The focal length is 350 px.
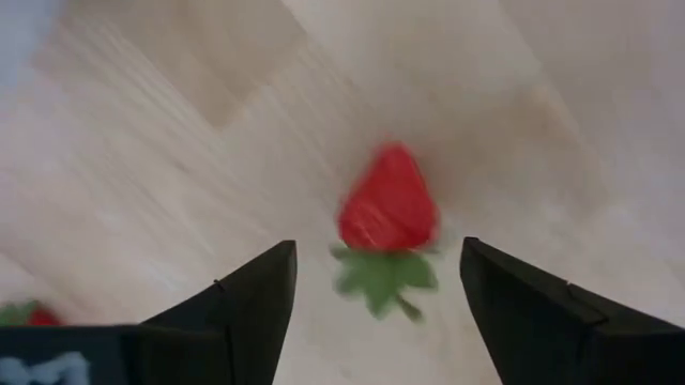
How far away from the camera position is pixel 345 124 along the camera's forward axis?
4.59 inches

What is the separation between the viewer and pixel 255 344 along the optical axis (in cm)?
7.2

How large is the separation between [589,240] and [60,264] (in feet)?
0.770

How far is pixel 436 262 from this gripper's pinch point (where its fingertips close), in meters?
0.037

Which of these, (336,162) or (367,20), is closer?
(367,20)

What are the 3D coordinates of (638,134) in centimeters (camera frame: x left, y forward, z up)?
(-8.8, 10.3, 1.8)

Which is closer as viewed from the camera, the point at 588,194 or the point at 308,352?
the point at 588,194

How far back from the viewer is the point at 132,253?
6.32 inches

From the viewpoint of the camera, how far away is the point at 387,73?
0.107m

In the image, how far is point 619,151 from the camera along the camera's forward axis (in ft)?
0.348

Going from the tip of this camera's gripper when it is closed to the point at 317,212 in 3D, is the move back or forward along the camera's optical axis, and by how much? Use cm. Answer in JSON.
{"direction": "forward", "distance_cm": 2.5}

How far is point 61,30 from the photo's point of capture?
11.8 centimetres

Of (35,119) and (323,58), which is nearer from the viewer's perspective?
(323,58)

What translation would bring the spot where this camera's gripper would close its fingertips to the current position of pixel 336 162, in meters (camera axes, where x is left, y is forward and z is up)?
(0.013, 0.014, 0.030)

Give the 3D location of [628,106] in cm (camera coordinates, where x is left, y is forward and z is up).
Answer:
(-8.3, 10.0, 2.6)

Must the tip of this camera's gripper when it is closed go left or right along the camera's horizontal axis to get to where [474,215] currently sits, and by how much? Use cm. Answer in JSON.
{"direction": "right", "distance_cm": 3.6}

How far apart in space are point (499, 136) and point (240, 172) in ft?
0.301

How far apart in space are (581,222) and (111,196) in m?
0.183

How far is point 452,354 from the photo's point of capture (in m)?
0.156

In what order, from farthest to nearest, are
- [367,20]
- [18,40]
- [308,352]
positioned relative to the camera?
[308,352], [18,40], [367,20]

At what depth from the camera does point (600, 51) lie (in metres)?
0.095

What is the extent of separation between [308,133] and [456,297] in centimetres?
8.8

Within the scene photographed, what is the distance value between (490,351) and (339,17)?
10.1 cm

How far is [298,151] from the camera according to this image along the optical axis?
0.123 m

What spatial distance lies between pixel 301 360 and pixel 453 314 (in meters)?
0.081

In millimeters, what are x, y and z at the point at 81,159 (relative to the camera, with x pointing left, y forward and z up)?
(107, 141, 14)

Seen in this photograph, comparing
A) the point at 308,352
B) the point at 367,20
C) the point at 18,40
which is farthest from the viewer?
the point at 308,352
